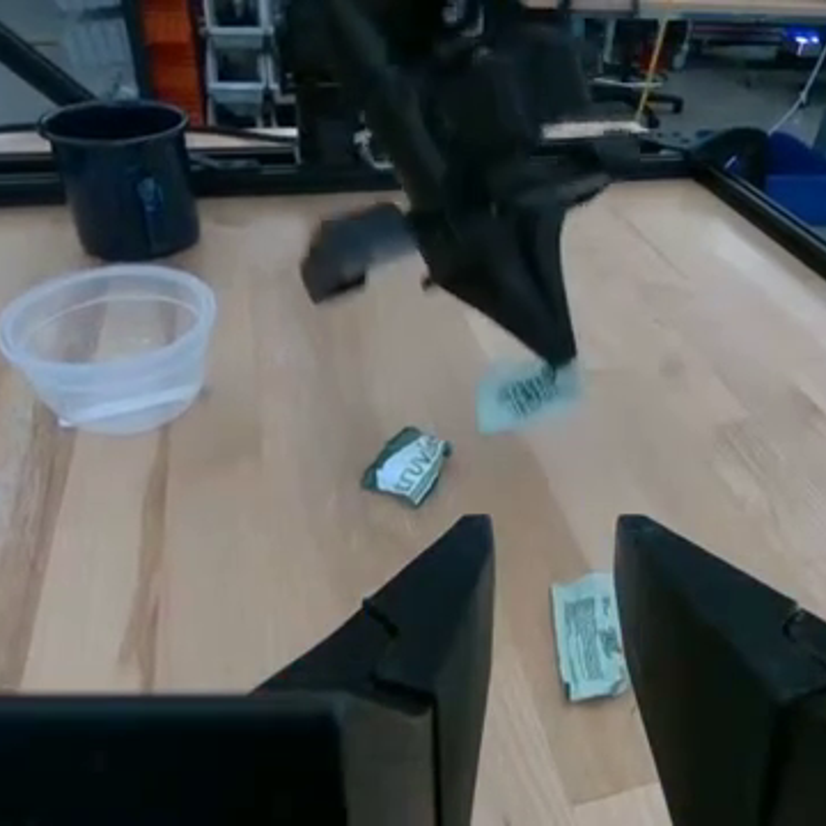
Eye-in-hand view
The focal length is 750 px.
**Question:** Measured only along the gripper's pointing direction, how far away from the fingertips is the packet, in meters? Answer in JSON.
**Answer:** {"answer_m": 0.159}

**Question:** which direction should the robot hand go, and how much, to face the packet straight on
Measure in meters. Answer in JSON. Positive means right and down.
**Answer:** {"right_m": 0.034, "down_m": 0.133}

